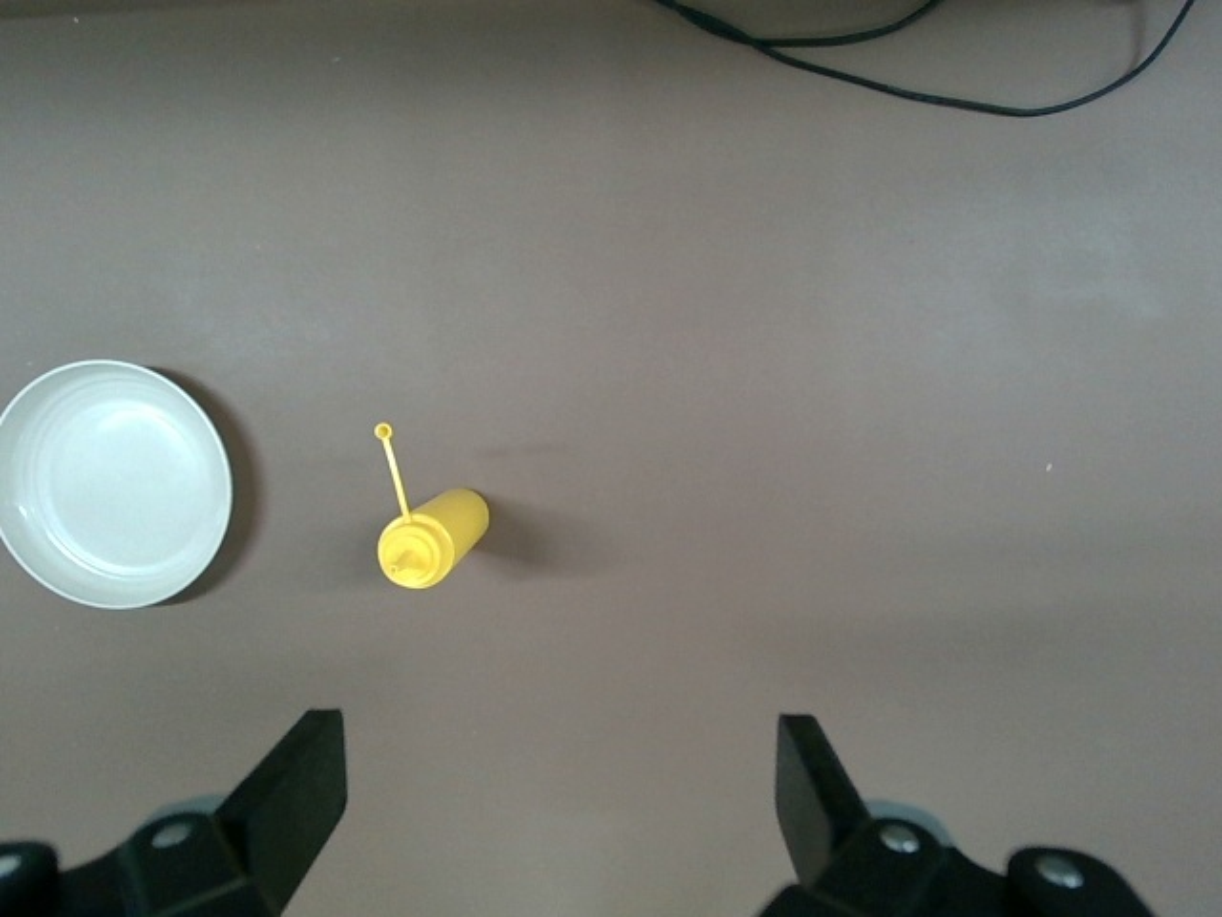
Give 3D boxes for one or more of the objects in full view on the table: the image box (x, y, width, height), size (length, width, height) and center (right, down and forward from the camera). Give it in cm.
1. yellow squeeze bottle: [374, 422, 115, 166]; [10.2, 4.4, 15.3]; [-12.5, 2.2, 51.9] cm

